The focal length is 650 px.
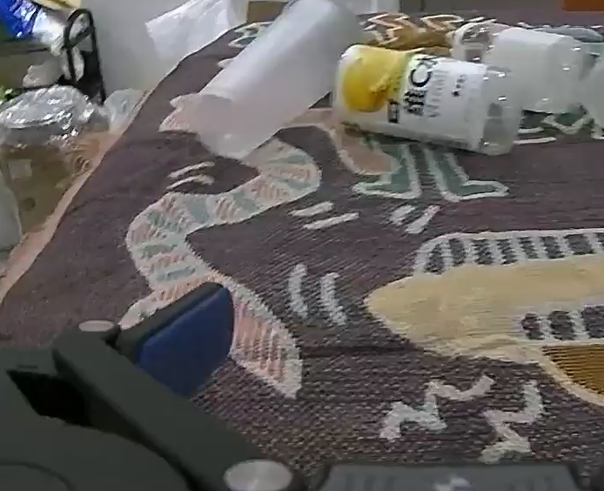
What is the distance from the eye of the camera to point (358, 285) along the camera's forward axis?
32.6 centimetres

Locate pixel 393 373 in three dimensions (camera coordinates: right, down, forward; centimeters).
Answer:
(3.8, 5.6, 27.5)

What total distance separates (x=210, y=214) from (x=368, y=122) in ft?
0.424

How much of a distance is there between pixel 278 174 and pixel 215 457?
36.6 cm

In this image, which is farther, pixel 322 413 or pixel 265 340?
pixel 265 340

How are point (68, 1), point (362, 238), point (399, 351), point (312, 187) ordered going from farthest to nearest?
point (68, 1)
point (312, 187)
point (362, 238)
point (399, 351)

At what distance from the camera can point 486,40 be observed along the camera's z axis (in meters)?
0.464

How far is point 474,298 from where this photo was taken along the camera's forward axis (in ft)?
1.017

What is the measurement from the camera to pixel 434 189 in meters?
0.397

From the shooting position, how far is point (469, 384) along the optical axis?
266 millimetres

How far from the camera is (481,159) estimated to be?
42.4 cm

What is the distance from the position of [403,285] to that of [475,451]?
10.5 centimetres

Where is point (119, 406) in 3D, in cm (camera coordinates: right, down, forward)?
(-2.4, 2.1, 7.8)

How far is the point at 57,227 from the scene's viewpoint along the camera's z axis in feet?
1.324

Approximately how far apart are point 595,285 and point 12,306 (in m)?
0.311

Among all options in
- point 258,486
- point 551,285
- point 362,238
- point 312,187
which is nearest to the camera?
point 258,486

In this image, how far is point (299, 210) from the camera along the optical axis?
1.276 feet

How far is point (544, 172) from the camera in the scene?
0.402 metres

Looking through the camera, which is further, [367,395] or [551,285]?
[551,285]

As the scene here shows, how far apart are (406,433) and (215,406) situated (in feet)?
0.262

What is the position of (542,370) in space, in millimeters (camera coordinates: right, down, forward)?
(102, 57, 267)

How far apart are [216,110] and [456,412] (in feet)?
0.872

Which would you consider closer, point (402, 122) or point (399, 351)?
point (399, 351)
